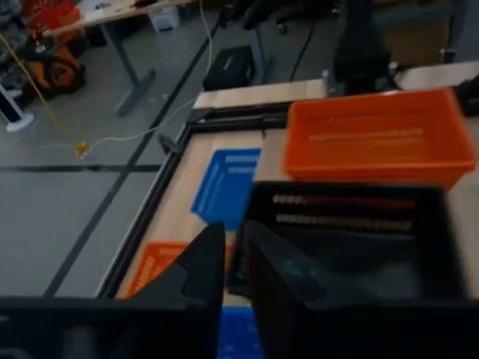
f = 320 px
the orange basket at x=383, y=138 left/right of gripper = right
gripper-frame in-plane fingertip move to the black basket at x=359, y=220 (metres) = 0.126 right / 0.078 down
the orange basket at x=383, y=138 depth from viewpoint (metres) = 0.356
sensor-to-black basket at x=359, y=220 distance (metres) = 0.294
